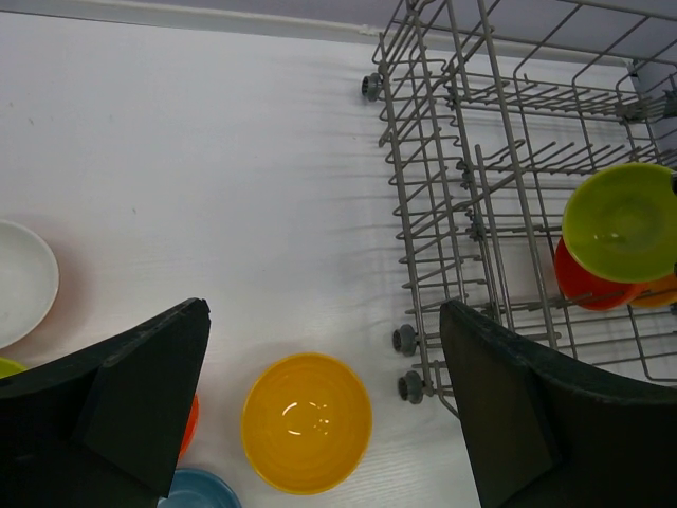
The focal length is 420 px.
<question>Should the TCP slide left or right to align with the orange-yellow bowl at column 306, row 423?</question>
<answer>Left.</answer>
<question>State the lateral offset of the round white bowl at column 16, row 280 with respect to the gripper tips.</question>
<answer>29.6 cm left to line up with the round white bowl at column 16, row 280.</answer>
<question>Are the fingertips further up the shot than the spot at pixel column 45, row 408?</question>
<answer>Yes.</answer>
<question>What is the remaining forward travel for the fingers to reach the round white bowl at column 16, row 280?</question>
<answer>Approximately 14.4 cm.</answer>
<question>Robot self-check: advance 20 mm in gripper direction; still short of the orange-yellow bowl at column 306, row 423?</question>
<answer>Yes</answer>
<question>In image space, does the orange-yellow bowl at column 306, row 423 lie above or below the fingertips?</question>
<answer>The orange-yellow bowl at column 306, row 423 appears below the fingertips in the image.</answer>
